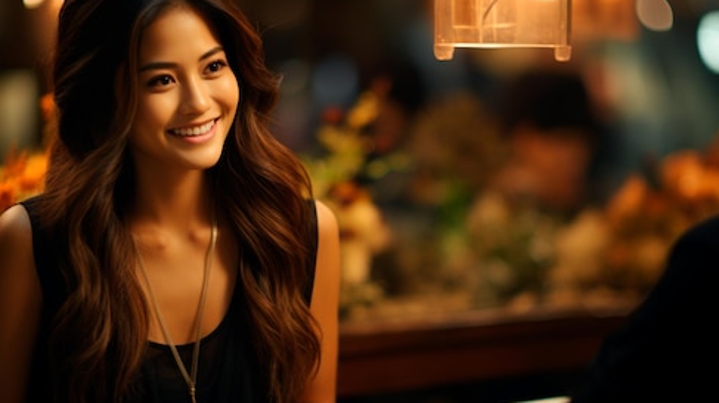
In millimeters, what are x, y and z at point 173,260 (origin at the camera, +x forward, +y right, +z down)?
(4476, -354, 112)

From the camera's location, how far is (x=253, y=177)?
458 cm

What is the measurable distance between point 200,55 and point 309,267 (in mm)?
642

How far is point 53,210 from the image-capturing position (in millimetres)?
4293

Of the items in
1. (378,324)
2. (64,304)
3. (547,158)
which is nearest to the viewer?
(64,304)

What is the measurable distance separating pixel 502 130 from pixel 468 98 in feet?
6.34

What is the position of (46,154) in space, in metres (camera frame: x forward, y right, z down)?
(5.16, -0.69, -0.10)

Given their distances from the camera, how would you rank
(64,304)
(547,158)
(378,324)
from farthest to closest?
(547,158)
(378,324)
(64,304)

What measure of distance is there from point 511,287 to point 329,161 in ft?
5.45

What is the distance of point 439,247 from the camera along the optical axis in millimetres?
9371

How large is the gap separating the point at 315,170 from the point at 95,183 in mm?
3298

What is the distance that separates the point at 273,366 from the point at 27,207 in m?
0.56

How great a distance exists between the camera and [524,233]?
9.27 meters

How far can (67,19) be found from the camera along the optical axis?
434 cm

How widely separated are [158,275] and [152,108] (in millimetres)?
385

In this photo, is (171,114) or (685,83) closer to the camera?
(171,114)

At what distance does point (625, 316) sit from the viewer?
8992mm

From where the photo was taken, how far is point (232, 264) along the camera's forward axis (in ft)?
15.0

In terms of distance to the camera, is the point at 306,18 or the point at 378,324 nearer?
the point at 378,324

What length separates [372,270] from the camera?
29.5ft

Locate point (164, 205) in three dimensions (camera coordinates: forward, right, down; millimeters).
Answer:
(4512, -374, 8)

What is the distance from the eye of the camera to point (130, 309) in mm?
4278

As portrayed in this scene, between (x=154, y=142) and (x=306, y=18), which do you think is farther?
(x=306, y=18)
